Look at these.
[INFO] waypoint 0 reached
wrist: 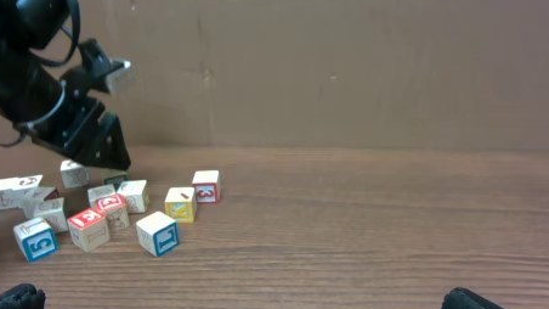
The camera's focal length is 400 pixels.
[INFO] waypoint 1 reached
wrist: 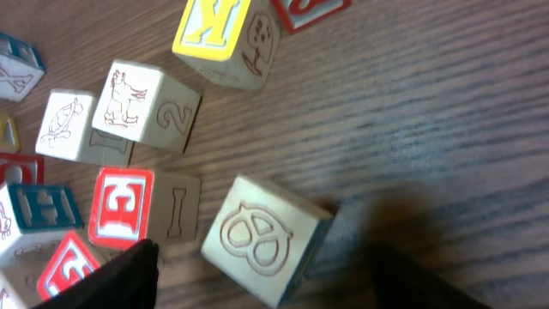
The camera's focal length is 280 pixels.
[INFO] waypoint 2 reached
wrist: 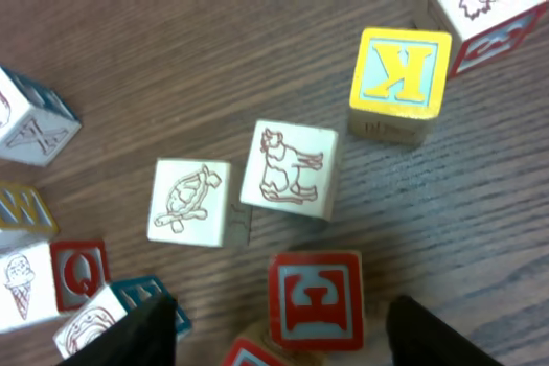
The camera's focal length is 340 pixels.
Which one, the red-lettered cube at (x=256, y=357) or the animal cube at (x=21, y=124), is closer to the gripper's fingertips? red-lettered cube
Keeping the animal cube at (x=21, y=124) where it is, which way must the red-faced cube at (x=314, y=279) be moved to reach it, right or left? left
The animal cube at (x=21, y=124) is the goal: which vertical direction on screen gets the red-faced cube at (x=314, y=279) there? up
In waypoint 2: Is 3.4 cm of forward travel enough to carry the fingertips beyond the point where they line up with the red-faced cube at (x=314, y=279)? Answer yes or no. Yes
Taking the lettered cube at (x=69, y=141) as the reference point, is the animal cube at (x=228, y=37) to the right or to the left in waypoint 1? right
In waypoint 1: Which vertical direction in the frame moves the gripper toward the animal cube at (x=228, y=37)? up
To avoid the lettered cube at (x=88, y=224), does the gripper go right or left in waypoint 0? right
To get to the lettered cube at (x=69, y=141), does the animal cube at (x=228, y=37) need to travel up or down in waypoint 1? down
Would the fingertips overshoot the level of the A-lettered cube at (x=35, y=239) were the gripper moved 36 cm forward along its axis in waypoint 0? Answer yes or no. Yes
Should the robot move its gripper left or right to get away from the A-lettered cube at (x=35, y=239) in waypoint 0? right
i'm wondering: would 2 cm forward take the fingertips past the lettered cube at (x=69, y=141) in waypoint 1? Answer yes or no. No
